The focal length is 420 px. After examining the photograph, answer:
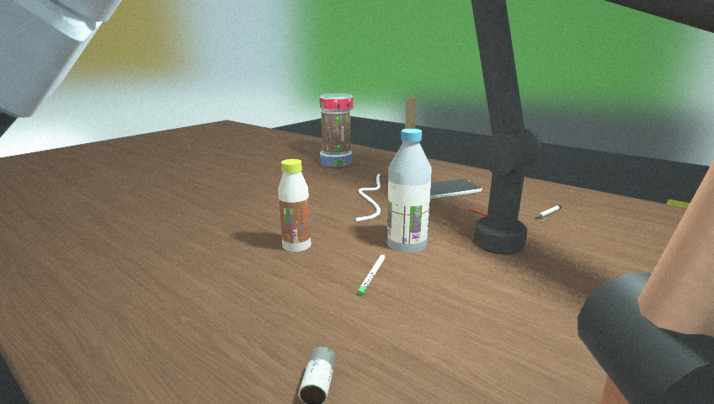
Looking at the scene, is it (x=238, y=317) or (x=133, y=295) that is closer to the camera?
(x=238, y=317)

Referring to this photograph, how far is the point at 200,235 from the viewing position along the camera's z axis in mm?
714

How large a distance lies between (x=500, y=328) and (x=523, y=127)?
291mm

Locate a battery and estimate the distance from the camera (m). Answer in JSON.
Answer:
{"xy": [317, 376], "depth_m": 0.380}

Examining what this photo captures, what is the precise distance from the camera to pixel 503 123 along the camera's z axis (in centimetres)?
59.7

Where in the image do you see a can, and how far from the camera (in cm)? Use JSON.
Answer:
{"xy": [335, 160], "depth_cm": 106.8}

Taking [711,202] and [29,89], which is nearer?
[29,89]

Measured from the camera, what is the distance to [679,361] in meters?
0.215

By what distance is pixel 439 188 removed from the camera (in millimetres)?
906

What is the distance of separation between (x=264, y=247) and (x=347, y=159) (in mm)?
465

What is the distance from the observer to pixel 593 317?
0.906ft

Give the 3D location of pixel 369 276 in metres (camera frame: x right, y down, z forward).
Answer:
(0.017, 0.102, 0.572)

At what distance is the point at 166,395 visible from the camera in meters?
0.393

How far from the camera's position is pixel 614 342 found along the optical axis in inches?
9.99

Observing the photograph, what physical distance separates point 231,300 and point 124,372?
0.143 m

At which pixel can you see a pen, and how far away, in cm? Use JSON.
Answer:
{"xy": [370, 275], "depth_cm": 57.4}

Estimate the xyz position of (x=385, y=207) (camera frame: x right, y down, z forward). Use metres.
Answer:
(0.056, 0.011, 0.826)

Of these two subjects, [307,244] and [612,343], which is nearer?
[612,343]

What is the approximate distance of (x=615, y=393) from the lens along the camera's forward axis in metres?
0.263

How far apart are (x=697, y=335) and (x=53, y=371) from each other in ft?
1.764
